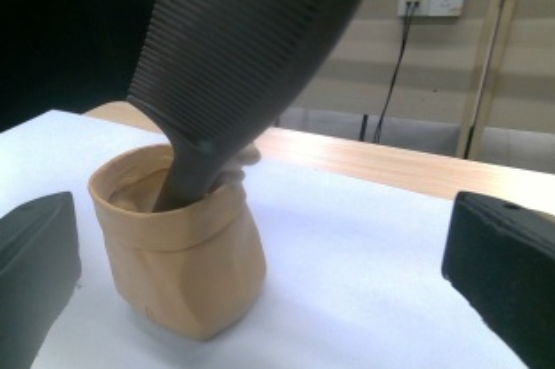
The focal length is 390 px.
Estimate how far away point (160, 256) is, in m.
0.165
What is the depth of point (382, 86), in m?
1.333
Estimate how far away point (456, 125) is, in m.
1.265
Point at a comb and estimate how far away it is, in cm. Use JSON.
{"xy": [249, 23], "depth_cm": 9.8}
